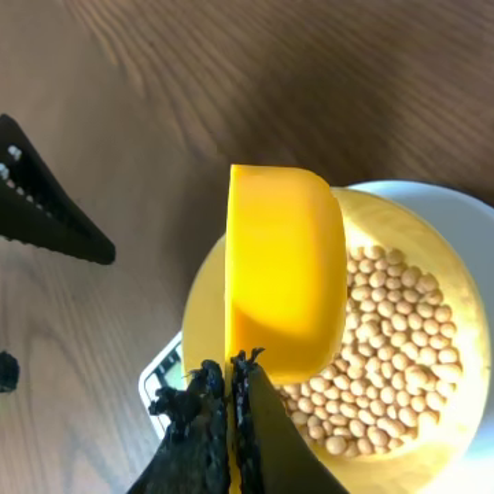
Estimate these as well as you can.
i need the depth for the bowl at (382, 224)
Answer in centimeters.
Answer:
17.6 cm
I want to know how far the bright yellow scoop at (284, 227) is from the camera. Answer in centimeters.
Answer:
11.6 cm
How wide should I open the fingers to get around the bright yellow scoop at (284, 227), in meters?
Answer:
0.032 m
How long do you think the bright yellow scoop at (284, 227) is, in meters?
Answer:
0.060 m
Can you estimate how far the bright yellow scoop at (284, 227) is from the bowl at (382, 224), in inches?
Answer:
3.0 in
